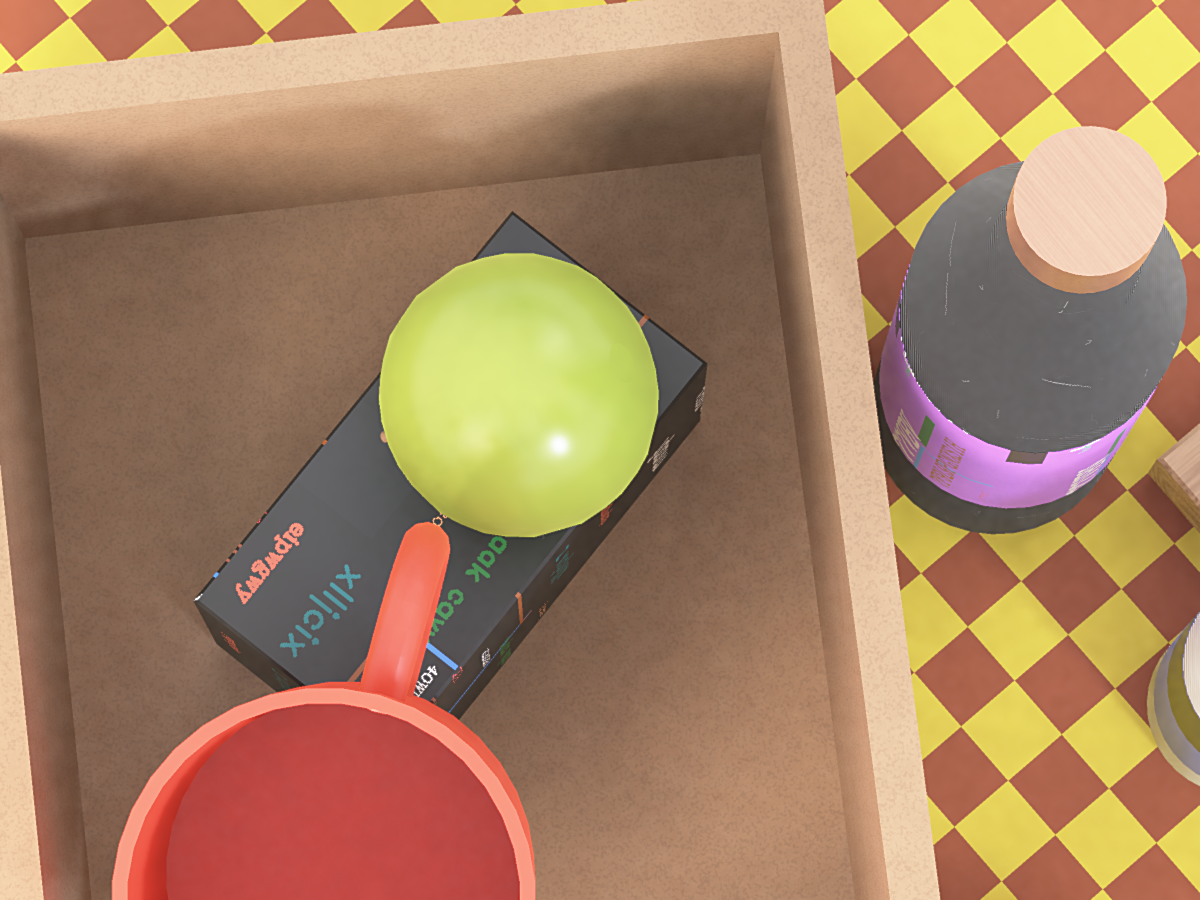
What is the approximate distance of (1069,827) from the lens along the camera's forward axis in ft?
3.92

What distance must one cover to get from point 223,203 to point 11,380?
0.09 meters

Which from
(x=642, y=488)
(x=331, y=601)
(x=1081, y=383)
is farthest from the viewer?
(x=642, y=488)

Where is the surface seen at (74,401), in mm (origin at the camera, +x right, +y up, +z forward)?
(-126, 12, 1210)

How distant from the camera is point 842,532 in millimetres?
1088

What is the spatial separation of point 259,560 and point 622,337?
102 millimetres

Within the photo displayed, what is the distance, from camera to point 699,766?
1196 millimetres

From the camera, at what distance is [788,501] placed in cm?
120.7

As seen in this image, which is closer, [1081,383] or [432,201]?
[1081,383]

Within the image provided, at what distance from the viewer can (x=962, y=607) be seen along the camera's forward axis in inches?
47.46

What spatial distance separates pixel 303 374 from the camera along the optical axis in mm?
1211

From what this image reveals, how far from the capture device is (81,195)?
1.18m

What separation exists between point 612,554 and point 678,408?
6.8 centimetres

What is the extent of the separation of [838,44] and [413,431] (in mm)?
199

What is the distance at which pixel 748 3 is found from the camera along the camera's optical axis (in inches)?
43.58

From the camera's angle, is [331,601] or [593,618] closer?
[331,601]

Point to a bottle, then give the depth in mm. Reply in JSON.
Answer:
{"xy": [1030, 333], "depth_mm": 1039}

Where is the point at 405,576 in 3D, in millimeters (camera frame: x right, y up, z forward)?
(-40, -26, 1028)
